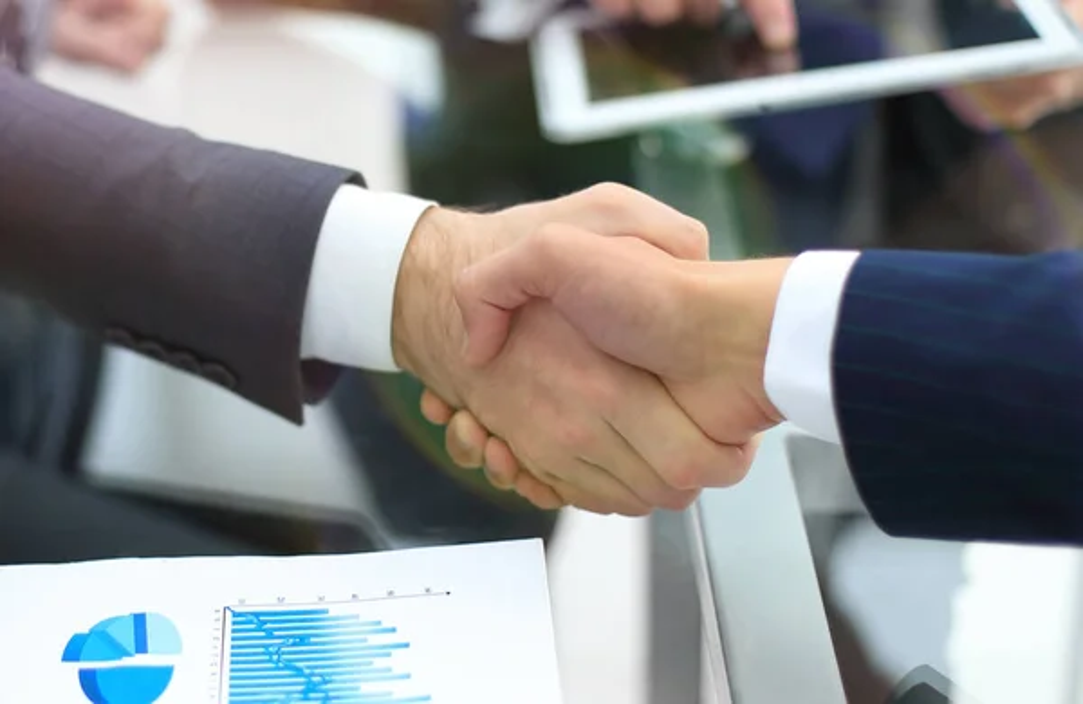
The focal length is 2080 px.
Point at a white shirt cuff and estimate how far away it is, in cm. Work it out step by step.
Location: (807, 342)
Opposite edges: (798, 426), (818, 251)
Apparent span = sqrt((818 - 798)^2 + (426 - 251)^2) = 176 px
True span: about 7.5 cm
Depth = focal length * true span / apparent span = 2080 * 7.5 / 176 = 88.6 cm
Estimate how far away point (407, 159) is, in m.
1.219
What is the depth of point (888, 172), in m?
1.210
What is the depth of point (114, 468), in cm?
103.3
